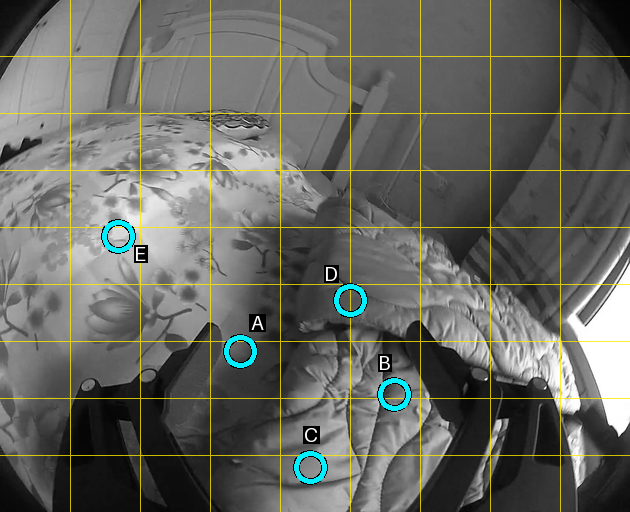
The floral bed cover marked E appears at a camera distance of 6 inches.
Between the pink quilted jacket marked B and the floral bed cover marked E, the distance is 10 inches.
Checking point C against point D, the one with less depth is point C.
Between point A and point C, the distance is 4 inches.
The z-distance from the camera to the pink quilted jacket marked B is 6 inches.
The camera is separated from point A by 6 inches.
